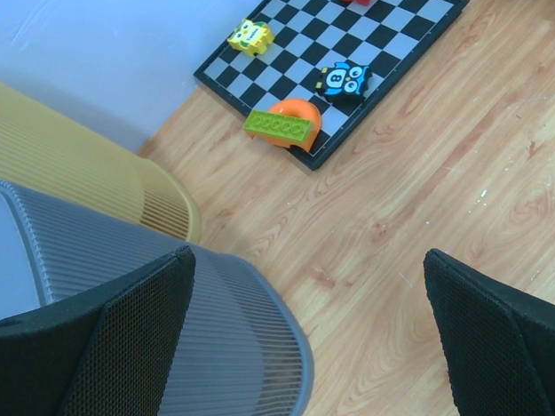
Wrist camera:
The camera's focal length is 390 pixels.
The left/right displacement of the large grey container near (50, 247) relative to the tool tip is 155mm to the left.
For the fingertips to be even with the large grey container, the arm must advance 42mm.
